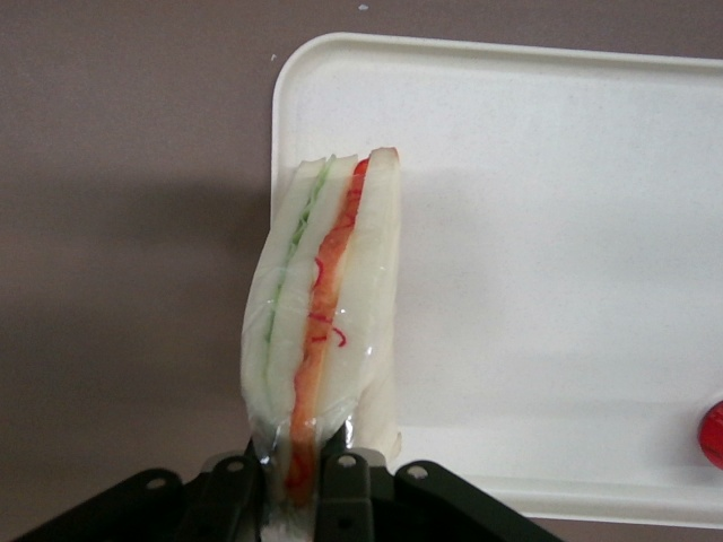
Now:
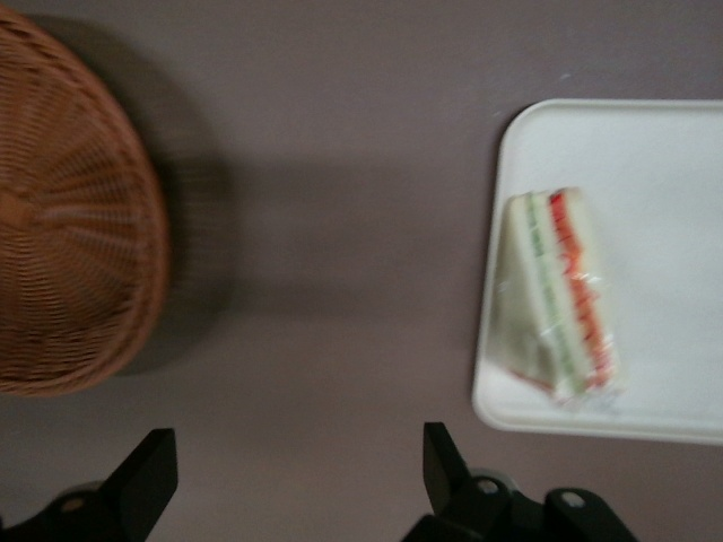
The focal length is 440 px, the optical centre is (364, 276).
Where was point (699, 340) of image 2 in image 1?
[558, 376]
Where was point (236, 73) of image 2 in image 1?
out of view
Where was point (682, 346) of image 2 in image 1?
[537, 384]
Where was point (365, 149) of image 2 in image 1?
[86, 93]
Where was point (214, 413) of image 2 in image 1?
out of view
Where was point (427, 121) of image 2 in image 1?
[171, 56]
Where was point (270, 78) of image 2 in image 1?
out of view
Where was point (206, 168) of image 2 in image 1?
out of view
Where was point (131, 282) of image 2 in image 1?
out of view
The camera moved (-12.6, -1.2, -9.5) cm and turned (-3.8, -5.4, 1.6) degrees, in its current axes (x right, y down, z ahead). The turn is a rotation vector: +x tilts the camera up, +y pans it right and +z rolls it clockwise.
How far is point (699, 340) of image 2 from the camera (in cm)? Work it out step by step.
Match in image 1: (558, 376)
Lens distortion: small
Corrected for the turn = (558, 376) rotated by (3.8, 5.4, -1.6) degrees = (609, 344)
Shift in x = 609 − 699 = -90 px
Pixels from centre = 609 − 364 = 245 px
Depth = (focal length × move right − pixels from centre × move ahead) / shift = (440 × (-12.6) − 245 × (-9.5)) / (-90) = (-5544 − (-2327.5)) / (-90) = -3216.5 / (-90) = 35.7 cm
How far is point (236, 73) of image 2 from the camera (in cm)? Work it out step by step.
Match in image 1: out of view, so can't triangulate
Depth ≈ 31.8 cm
